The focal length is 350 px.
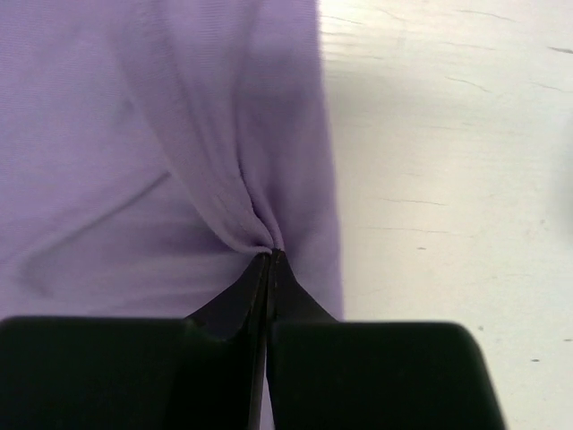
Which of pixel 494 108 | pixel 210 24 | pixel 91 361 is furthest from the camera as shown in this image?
pixel 494 108

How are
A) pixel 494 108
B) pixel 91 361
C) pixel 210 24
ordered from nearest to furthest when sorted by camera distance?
pixel 91 361, pixel 210 24, pixel 494 108

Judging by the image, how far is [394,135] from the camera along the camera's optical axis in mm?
144

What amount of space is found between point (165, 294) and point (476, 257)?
15.1 centimetres

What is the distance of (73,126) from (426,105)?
13.7cm

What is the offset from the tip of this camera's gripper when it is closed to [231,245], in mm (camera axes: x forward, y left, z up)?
(1, 17, 6)

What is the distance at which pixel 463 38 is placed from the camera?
0.435 feet

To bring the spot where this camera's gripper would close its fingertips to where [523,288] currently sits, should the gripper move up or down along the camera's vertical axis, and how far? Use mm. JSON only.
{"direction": "down", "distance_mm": 20}

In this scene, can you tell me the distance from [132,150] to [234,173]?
3.9 centimetres

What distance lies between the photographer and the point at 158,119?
13.0cm

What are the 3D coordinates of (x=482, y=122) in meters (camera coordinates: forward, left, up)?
(0.147, -0.083, 0.041)

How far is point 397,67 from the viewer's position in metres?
0.13

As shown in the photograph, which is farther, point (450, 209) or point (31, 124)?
point (450, 209)

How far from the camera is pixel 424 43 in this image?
0.431 feet

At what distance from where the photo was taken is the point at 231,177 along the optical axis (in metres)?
0.14

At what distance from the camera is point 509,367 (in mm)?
210

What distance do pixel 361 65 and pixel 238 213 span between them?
7.5 centimetres

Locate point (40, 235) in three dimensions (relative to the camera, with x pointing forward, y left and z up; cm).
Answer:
(14.0, 9.9, -0.6)

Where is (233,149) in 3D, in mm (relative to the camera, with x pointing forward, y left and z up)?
(139, 21, 28)

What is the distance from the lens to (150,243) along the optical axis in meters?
0.15

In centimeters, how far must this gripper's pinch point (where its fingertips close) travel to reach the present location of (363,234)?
4.4

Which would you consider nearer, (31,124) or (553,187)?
(31,124)

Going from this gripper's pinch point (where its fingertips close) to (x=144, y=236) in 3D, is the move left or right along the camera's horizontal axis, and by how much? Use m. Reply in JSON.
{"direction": "left", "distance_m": 0.054}

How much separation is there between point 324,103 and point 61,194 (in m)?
0.11

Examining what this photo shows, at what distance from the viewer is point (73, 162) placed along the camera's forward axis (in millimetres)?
134

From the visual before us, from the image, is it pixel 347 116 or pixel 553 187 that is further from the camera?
pixel 553 187

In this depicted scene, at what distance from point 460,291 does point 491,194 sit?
0.05 m
